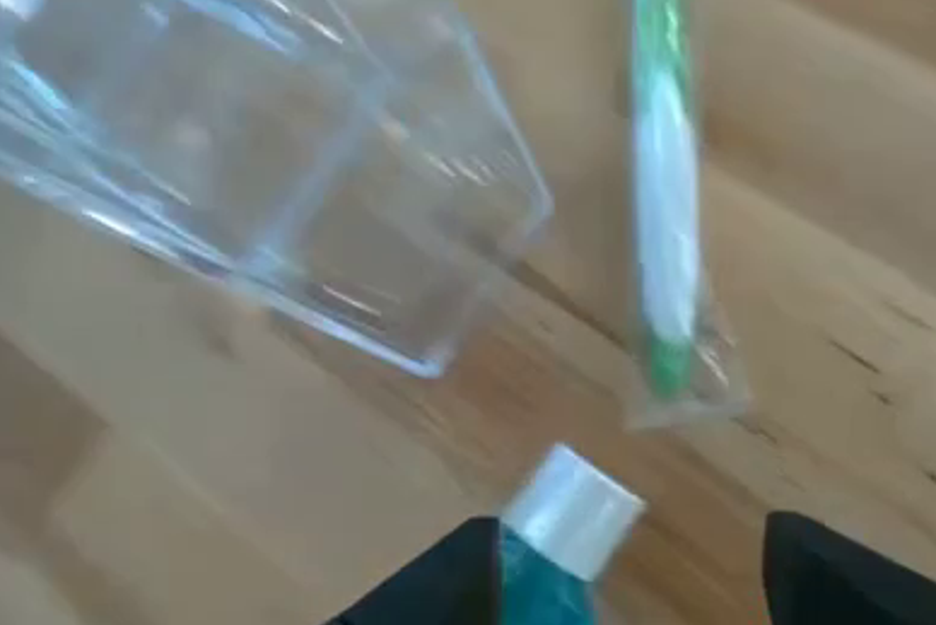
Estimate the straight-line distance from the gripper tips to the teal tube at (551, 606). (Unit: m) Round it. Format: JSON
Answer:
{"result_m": 0.06}
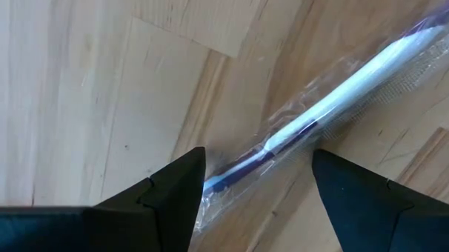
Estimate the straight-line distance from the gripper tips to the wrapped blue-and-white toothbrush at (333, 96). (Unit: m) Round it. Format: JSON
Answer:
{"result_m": 0.04}
